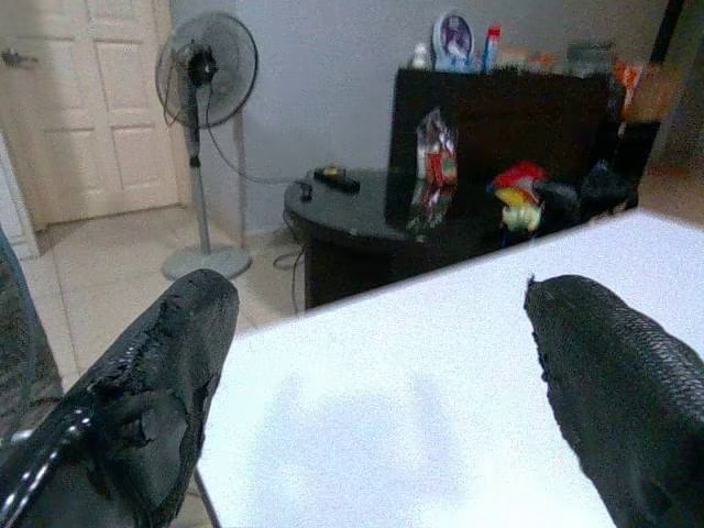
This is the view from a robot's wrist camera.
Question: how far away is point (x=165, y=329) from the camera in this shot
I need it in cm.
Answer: 7.1 cm

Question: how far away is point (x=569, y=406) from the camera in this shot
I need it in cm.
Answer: 8.6 cm

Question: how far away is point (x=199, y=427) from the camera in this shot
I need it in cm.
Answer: 7.6 cm

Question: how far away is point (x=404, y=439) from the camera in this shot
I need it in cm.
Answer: 27.3 cm

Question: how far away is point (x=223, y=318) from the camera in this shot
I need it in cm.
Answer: 9.5 cm

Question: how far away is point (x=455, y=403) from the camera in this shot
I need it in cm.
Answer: 30.2 cm

